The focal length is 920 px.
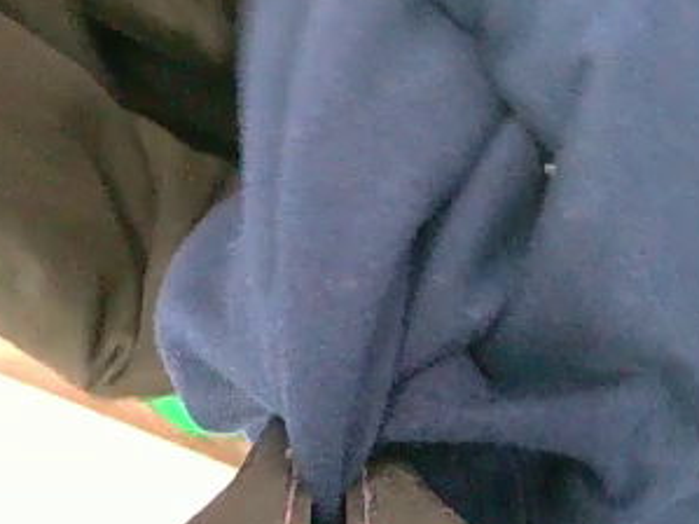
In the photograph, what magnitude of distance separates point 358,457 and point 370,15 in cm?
6.9

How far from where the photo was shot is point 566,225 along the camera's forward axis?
0.135m

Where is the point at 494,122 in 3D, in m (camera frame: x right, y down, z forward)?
(0.023, -0.022, 0.145)

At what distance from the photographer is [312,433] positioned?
10.5 centimetres

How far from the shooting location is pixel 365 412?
110mm

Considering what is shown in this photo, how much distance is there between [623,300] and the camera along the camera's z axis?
0.136m

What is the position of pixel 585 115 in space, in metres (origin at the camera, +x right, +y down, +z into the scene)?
(0.035, -0.022, 0.139)

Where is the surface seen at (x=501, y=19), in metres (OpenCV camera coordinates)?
(0.024, -0.037, 0.145)

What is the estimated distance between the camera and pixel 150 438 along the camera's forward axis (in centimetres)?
45.4

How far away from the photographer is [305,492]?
10.5cm

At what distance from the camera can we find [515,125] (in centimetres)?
14.6

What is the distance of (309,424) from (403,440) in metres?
0.020

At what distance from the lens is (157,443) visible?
452mm

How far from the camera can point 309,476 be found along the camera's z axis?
0.103 metres

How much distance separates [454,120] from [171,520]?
35.4 cm
